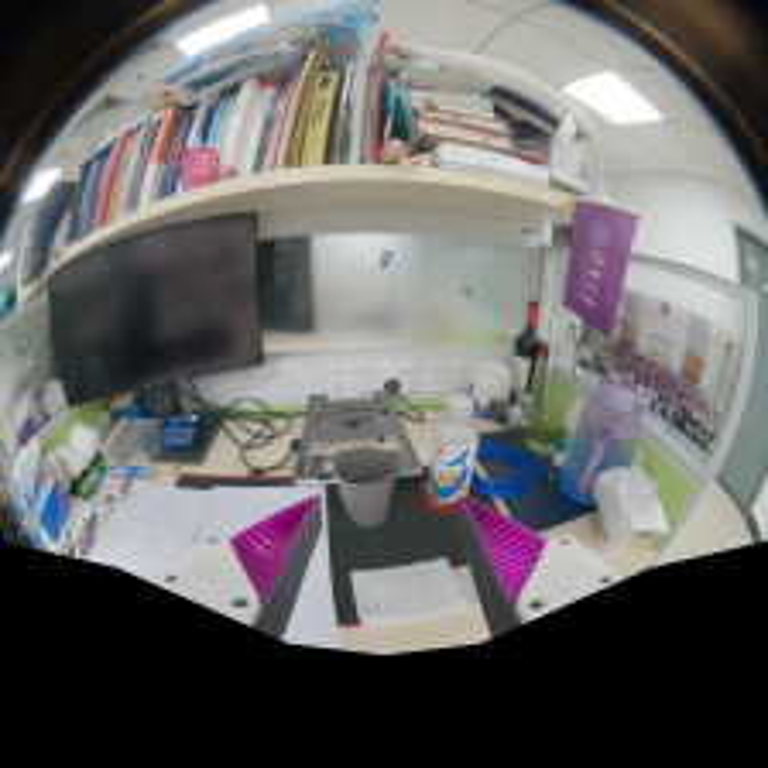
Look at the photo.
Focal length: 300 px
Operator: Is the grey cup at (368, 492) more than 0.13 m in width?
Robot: no
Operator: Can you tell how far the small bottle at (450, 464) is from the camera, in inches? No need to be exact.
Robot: 16 in
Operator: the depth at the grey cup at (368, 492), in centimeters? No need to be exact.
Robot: 36 cm
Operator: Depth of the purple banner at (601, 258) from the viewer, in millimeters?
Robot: 313 mm
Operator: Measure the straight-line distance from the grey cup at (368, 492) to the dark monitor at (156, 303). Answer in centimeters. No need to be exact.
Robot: 52 cm
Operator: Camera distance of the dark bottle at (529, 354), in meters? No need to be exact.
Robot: 0.64 m
